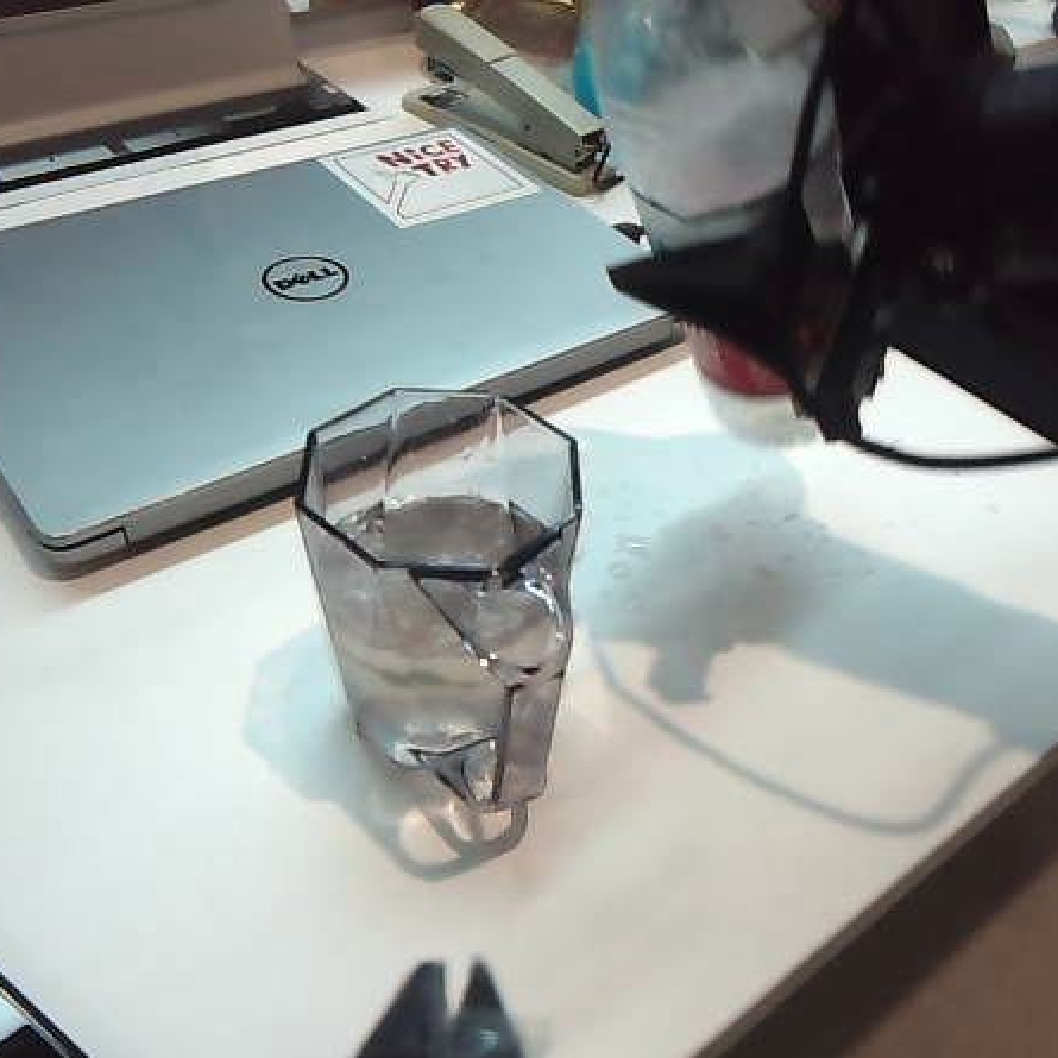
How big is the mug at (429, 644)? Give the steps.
True size ≈ 12.6 cm
Endpoints: (419, 791), (448, 390)
Size in pixels = sqrt((448 - 419)^2 + (791 - 390)^2) = 402 px
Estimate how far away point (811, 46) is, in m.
0.274
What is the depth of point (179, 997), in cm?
29.1
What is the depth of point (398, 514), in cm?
33.9
